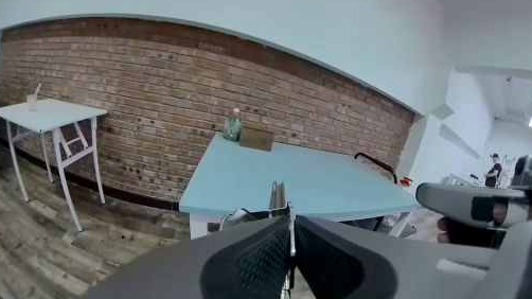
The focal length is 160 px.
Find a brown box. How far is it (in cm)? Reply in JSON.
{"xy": [252, 138], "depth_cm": 90.9}
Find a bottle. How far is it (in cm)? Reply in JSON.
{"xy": [233, 123], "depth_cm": 91.6}
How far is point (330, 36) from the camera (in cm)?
100.2
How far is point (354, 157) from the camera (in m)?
1.43
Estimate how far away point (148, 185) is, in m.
0.98
